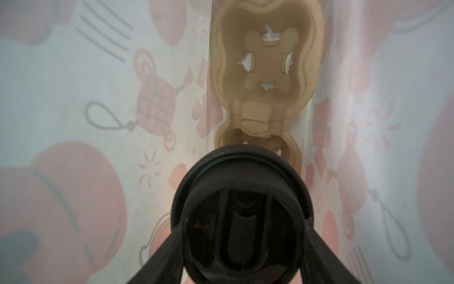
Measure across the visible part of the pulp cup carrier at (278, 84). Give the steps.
Real size ≈ 10.7 cm
Edge pixels: (210, 80), (315, 87)
Size in the image = sqrt((315 - 210)^2 + (87 - 80)^2) = 105 px
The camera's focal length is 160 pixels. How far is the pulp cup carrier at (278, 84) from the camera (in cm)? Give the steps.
Distance = focal length * real size / size in the image = 160 * 10.7 / 105 = 16.3 cm
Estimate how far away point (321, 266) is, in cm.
6.0
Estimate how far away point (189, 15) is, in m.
0.124
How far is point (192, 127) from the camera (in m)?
0.144
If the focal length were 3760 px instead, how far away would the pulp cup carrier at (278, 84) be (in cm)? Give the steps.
Distance = focal length * real size / size in the image = 3760 * 10.7 / 105 = 383.2 cm
